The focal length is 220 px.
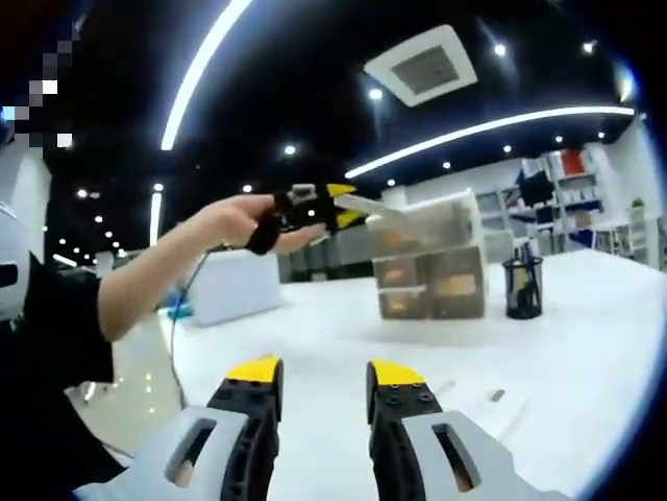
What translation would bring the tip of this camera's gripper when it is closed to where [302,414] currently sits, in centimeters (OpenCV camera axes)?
(-3.7, 11.1, 6.4)

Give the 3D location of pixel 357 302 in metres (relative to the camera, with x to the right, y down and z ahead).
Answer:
(0.106, 0.152, 0.751)

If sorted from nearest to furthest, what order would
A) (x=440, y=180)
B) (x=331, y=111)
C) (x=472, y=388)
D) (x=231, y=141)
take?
(x=472, y=388)
(x=331, y=111)
(x=231, y=141)
(x=440, y=180)

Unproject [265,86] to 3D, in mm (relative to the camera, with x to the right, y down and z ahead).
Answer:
(-695, -1929, 1847)

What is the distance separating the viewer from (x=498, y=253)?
154.2 centimetres

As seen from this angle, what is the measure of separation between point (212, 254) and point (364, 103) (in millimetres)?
2733

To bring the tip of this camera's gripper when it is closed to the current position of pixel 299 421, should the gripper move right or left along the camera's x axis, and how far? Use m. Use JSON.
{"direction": "left", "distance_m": 0.040}

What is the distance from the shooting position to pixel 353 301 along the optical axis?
0.781 m

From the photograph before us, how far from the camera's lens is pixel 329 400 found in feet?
0.707

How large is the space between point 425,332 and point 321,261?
593.5 cm

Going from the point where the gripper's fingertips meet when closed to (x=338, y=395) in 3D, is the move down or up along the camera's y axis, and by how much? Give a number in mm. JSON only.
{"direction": "down", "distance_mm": 105}

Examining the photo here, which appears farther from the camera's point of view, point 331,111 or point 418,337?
point 331,111

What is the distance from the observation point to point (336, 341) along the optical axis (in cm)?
40.6

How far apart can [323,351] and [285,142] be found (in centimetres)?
340.9

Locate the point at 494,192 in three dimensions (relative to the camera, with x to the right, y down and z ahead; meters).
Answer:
(3.581, -1.409, 3.576)

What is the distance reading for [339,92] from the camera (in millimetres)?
2110

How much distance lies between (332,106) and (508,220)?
3.957m

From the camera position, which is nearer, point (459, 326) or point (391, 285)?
point (459, 326)

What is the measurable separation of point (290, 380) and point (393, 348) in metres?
0.170

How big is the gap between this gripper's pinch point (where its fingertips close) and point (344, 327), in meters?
0.381

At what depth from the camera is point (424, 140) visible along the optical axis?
3.135 meters

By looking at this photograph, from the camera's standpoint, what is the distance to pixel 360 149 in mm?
3506

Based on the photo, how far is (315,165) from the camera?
3909 mm

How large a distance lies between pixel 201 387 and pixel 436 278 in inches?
17.39

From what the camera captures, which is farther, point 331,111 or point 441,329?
point 331,111

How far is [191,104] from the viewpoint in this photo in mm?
1764

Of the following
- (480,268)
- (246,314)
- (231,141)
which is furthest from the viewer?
(231,141)
